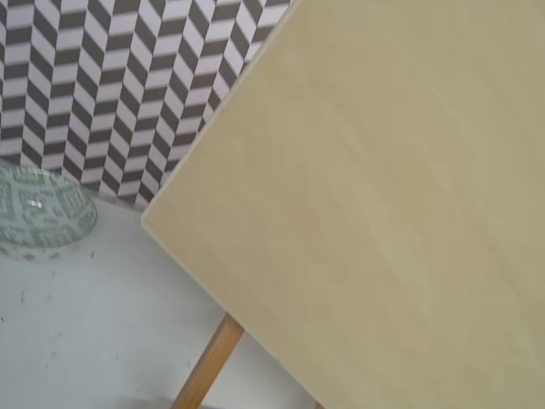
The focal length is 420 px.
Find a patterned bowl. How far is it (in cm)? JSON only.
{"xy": [29, 211], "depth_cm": 49.6}
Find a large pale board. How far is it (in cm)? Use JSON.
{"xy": [500, 198], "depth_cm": 21.3}
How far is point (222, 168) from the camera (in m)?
0.235
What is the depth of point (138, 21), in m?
0.486
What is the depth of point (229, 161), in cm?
23.2
